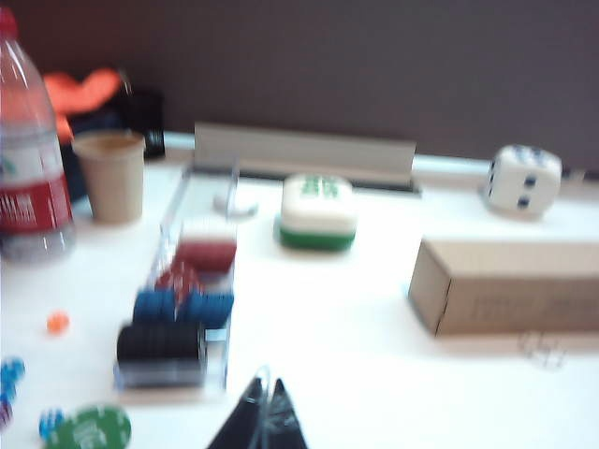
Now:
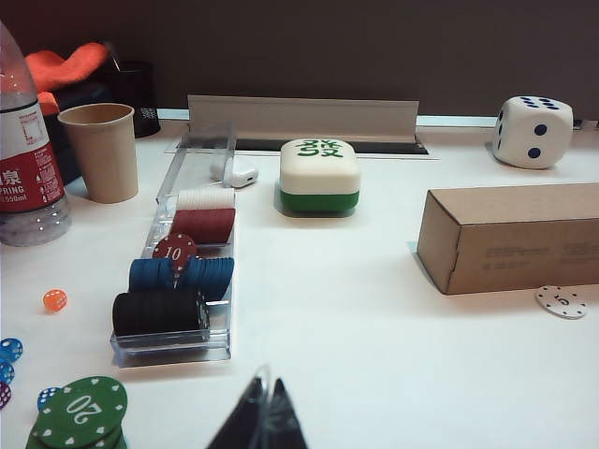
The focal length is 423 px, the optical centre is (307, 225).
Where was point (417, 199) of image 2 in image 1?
[411, 242]
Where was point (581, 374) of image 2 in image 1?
[558, 425]
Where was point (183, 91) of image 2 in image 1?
[191, 115]
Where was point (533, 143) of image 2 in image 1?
[522, 194]
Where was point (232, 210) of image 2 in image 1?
[233, 246]
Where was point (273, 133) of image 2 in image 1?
[275, 163]
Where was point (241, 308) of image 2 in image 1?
[238, 337]
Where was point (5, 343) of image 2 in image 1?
[9, 364]
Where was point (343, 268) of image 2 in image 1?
[338, 306]
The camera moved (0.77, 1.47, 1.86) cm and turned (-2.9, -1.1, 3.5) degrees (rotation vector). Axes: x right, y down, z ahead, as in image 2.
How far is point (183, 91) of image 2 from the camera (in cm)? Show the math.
Same point in image 1: (191, 115)
Lens distortion: small
With the camera's turn undone = (191, 115) rotated by (2.9, 1.1, -3.5) degrees = (191, 100)
Shift in y = 100 - 91 = 9 px, too small to triangulate
Estimated depth ≈ 71.2 cm
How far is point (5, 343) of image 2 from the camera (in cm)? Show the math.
Same point in image 1: (9, 364)
Lens distortion: small
With the camera's turn undone = (9, 364) rotated by (2.9, 1.1, -3.5) degrees = (34, 356)
Shift in x = 34 - 5 = 29 px
Pixels from centre = 34 - 307 = -273 px
Depth = (focal length × move right - pixels from centre × move ahead) / shift = (423 × 0.77 - (-273) × 1.86) / 29 = (325.71 - (-507.78)) / 29 = 833.49 / 29 = 28.7 cm
